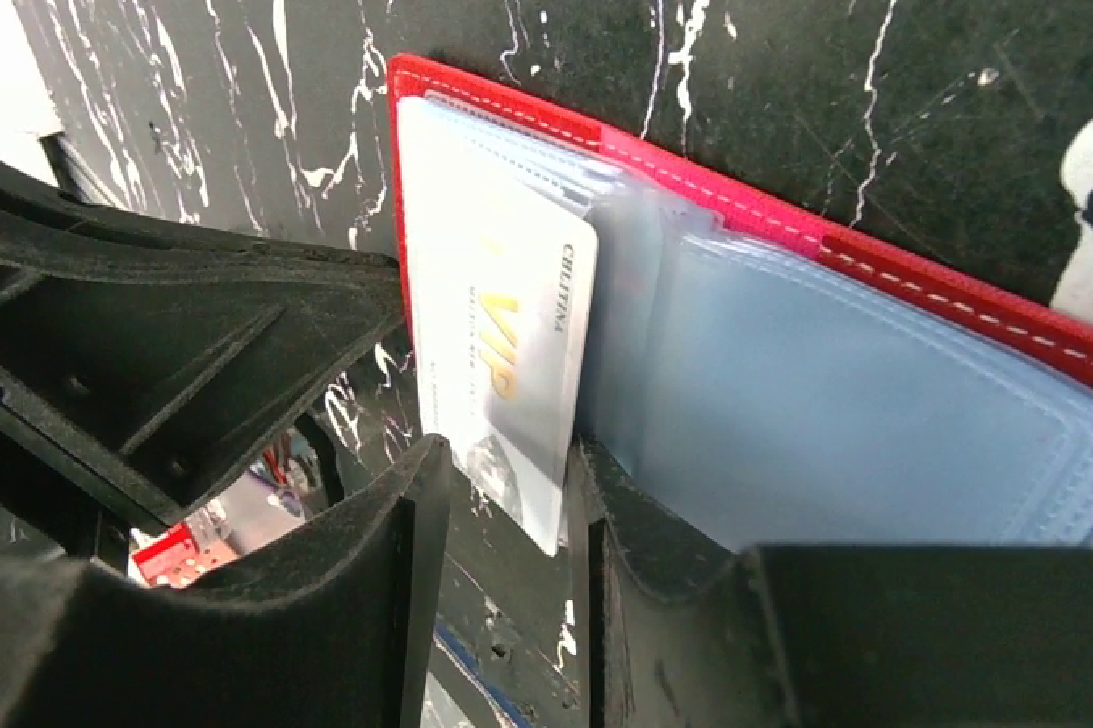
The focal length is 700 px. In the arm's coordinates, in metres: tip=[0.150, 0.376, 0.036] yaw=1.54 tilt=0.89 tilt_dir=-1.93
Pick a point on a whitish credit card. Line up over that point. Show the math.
Whitish credit card: pixel (499, 246)
Where the gripper would land: (524, 437)
Offset right in the image ≈ -0.005 m
Offset up in the image ≈ 0.043 m
Image right, in the arm's axes = (cos(yaw), sin(yaw)) = (cos(1.54), sin(1.54)) = (0.031, 1.000)
Image up, in the arm's axes = (-sin(yaw), cos(yaw)) = (-1.000, 0.031)
Move = offset right × image right + offset up × image up = -0.005 × (0.031, 1.000) + 0.043 × (-1.000, 0.031) = (-0.043, -0.004) m
Target = tip + move = (0.150, 0.376) + (-0.043, -0.004) = (0.107, 0.372) m
Length of the move = √((-0.043)² + (-0.004)²) = 0.043 m
Lined up before moving (within 0.02 m)? 0.043 ≥ 0.02, so no
